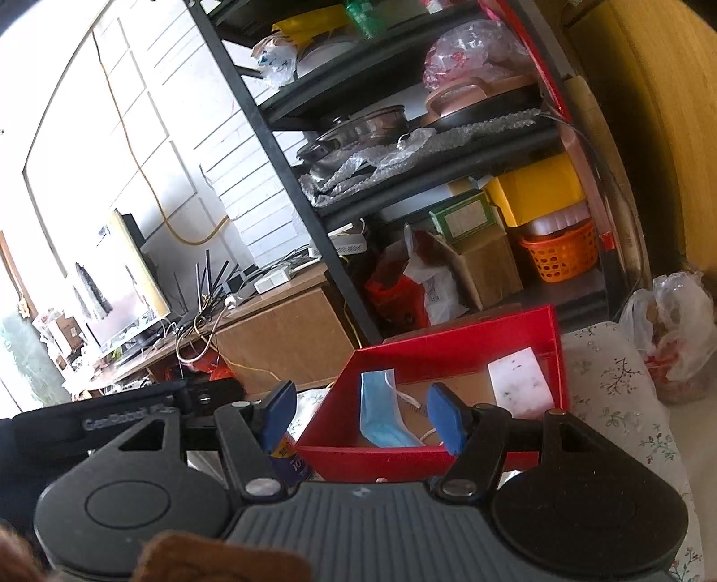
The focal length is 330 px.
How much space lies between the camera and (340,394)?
1.398 feet

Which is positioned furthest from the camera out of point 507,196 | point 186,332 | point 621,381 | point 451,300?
point 186,332

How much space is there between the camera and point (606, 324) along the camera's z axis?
341 mm

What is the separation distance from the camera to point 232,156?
3.092 feet

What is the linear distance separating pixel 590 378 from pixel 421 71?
0.782 m

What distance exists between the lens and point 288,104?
1.801ft

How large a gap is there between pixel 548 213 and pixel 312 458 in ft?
2.031

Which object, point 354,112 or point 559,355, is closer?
point 559,355

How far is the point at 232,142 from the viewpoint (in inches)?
36.12

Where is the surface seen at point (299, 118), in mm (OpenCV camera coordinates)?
(-159, -490, 742)

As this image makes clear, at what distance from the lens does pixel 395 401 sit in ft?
1.296

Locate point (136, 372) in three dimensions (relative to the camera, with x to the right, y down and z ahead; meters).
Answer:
(-0.884, 0.243, 1.087)

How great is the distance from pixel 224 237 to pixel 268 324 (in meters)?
0.553

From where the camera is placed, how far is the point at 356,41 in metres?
0.612

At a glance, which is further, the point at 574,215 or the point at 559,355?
the point at 574,215

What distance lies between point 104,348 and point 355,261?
1608mm

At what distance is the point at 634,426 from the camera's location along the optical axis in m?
0.215

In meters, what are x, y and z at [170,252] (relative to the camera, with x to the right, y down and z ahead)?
(-0.785, -0.242, 1.203)

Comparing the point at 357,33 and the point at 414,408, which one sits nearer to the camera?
the point at 414,408

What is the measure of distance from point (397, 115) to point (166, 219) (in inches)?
40.66

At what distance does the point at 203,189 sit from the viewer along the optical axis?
1101 millimetres

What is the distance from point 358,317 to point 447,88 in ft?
1.646

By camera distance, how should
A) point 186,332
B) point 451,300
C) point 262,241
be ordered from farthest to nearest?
1. point 262,241
2. point 186,332
3. point 451,300
